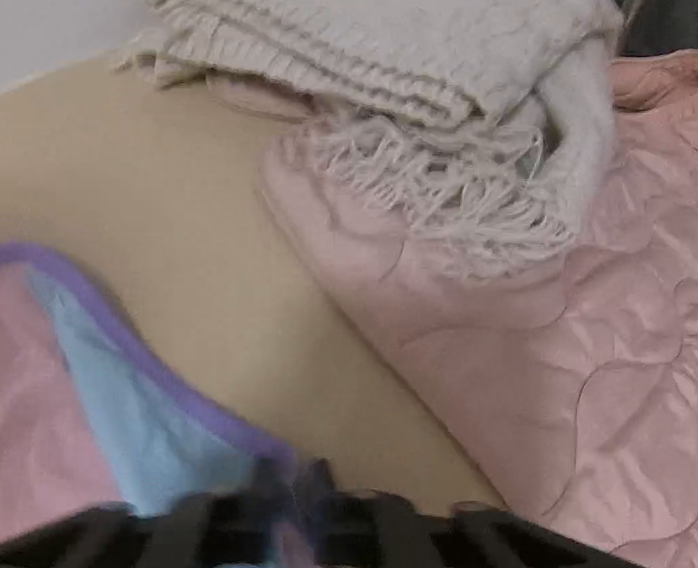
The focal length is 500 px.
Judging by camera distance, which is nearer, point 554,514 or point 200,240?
point 554,514

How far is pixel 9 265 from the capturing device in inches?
8.11

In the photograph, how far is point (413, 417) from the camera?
0.637 feet

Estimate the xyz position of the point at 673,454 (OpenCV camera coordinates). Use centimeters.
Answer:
(16.0, 7.4, 19.5)

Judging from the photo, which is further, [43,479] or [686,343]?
[686,343]

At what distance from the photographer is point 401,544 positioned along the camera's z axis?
0.07 metres

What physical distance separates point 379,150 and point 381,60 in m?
0.05

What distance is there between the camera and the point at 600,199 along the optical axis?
0.31m

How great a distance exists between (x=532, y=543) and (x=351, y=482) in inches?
4.22

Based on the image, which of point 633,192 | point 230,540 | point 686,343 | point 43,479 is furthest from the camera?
point 633,192

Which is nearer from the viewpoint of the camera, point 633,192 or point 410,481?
point 410,481

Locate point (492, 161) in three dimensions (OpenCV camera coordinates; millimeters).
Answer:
(73, -63, 242)

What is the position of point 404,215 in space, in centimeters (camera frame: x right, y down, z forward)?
(2.7, -3.4, 24.6)

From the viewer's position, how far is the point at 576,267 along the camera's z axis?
25.7 cm

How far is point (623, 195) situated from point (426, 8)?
189 millimetres

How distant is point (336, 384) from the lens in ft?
0.65

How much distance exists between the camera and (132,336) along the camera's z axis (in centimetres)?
18.7

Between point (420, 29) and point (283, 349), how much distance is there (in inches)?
7.30

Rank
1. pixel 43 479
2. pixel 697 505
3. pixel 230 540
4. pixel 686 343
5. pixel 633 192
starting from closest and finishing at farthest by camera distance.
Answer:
pixel 230 540
pixel 43 479
pixel 697 505
pixel 686 343
pixel 633 192

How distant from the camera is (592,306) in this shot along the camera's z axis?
0.792ft

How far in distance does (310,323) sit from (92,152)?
0.584ft

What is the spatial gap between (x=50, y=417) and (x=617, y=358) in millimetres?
260

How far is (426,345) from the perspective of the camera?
0.21 meters
